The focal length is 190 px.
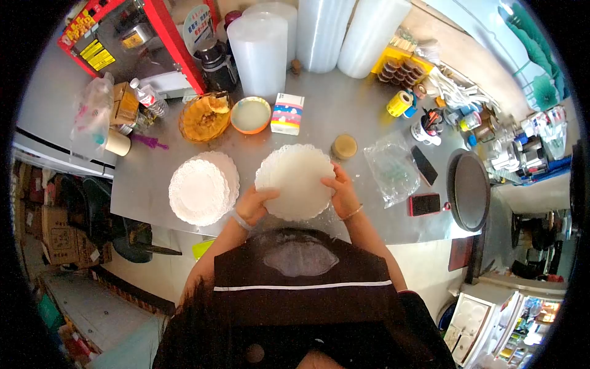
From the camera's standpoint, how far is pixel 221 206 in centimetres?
48.1

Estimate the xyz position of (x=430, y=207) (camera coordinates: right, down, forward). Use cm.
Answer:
(50.5, 7.9, 58.4)

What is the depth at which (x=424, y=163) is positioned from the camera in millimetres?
601

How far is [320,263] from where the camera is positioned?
0.269 meters

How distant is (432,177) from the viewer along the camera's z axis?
0.600 meters

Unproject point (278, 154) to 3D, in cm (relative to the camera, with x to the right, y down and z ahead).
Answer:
(-3.8, -6.5, 38.2)

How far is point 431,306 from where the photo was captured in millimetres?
1282

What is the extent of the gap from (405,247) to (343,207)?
134.7cm

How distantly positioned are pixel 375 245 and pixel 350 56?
627 millimetres

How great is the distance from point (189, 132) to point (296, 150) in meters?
0.390

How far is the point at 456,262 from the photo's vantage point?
1265 mm

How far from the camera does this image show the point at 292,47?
20.95 inches

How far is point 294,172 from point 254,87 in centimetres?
30.2

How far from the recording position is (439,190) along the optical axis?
596mm

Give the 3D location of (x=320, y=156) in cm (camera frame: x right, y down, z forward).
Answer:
(5.0, -6.5, 40.1)

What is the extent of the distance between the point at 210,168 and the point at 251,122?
0.209m

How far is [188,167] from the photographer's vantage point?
495mm
